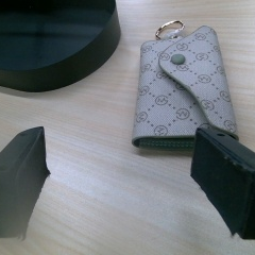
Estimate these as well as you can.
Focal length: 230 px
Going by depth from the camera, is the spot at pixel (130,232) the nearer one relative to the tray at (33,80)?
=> yes
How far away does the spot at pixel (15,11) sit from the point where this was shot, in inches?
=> approx. 13.3 inches
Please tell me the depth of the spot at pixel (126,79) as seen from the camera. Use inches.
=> approx. 8.5 inches
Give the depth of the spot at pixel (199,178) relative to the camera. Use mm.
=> approx. 99 millimetres
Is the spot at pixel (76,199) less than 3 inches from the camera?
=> no
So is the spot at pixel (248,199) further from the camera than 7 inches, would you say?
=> no
